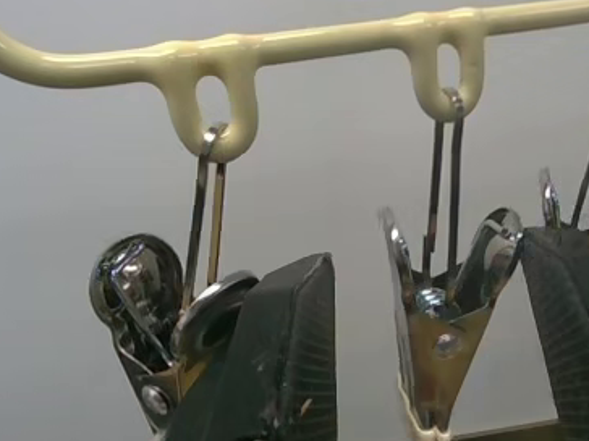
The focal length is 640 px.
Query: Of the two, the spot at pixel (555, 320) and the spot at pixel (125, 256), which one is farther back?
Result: The spot at pixel (125, 256)
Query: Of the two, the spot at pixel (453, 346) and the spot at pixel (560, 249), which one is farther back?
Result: The spot at pixel (453, 346)
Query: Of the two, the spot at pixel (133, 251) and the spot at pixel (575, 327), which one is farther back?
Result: The spot at pixel (133, 251)
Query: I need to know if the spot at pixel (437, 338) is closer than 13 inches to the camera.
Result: Yes
